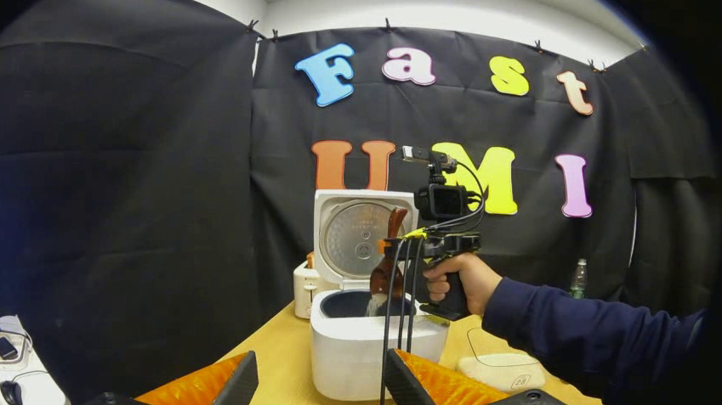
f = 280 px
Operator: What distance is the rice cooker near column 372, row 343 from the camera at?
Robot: 314 millimetres.
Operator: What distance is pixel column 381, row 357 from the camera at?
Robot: 318 millimetres.
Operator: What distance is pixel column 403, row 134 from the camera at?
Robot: 1007 millimetres.
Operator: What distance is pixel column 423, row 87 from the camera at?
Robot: 1002 millimetres.
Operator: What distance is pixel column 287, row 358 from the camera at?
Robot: 464 millimetres.
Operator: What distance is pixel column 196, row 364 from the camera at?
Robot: 679 millimetres.
